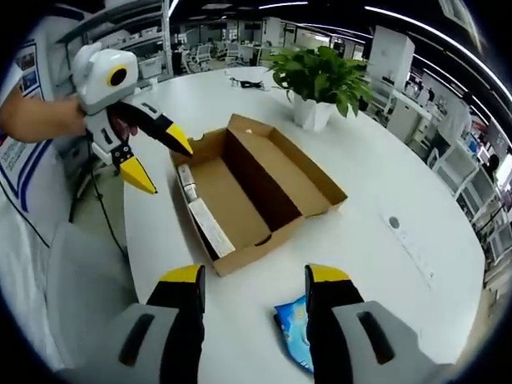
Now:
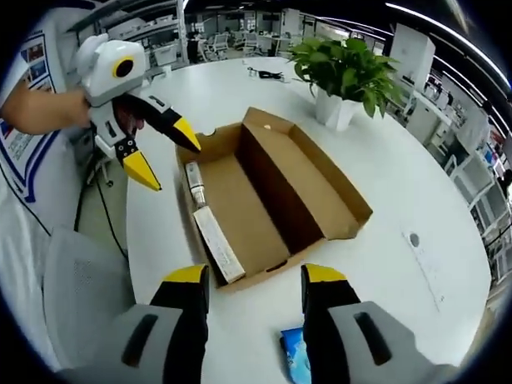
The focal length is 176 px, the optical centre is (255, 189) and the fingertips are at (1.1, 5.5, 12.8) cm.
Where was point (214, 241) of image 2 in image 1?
[207, 227]
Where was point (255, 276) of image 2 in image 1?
[244, 249]
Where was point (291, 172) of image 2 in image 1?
[272, 169]
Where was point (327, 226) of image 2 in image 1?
[306, 209]
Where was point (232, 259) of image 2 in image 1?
[224, 240]
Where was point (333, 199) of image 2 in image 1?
[310, 188]
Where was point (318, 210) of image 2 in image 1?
[296, 195]
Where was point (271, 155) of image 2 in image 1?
[254, 155]
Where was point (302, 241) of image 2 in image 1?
[282, 221]
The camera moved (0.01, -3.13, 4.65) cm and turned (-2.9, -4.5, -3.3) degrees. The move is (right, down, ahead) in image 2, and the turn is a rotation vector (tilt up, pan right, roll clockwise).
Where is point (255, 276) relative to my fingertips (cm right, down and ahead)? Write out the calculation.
In image 1: (244, 249)
Lens distortion: too large to triangulate
Estimated depth ≈ 18.1 cm
Right of the camera ≈ 0.0 cm
Down from the camera ≈ 9.8 cm
From the fingertips = (right, down, depth) − fingertips = (0.0, 9.8, 18.1) − (1.1, 5.5, 12.8) = (-1.1, 4.3, 5.3) cm
Would the fingertips close on that exact spot? no
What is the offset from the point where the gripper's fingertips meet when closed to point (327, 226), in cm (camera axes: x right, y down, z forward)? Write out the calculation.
In image 1: (306, 209)
Lens distortion: too large to triangulate
Estimated depth ≈ 23.1 cm
Right of the camera ≈ 10.3 cm
Down from the camera ≈ 5.4 cm
From the fingertips = (right, down, depth) − fingertips = (10.3, 5.4, 23.1) − (1.1, 5.5, 12.8) = (9.2, -0.1, 10.3) cm
Would the fingertips close on that exact spot? no
